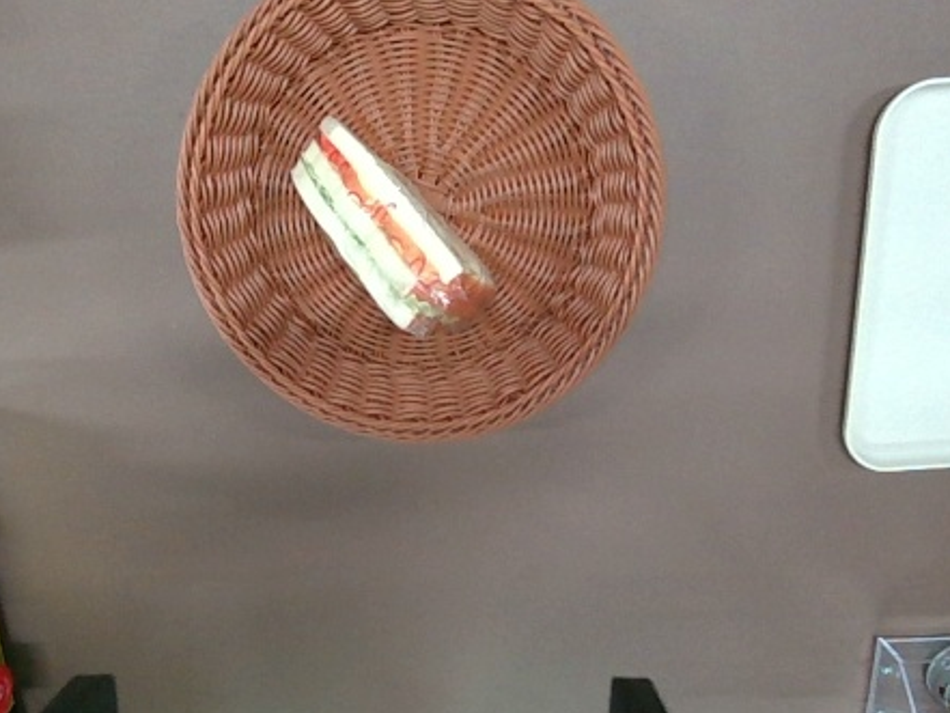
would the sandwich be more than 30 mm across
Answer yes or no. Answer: yes
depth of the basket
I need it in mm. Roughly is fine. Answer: 554 mm
